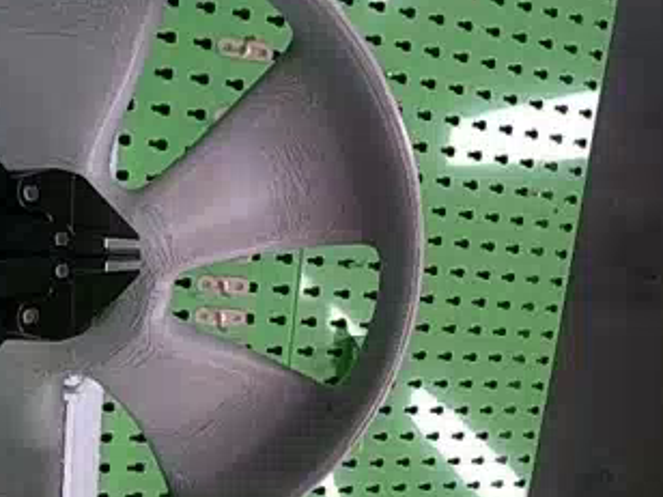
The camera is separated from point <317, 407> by 214 mm.
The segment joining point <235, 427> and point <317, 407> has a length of 38 mm.
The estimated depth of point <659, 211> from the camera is 953 mm.
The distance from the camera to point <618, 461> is 1028 mm.
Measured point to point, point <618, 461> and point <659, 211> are 555 mm apart.
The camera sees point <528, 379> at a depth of 858 mm.
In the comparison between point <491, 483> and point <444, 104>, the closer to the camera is point <444, 104>.
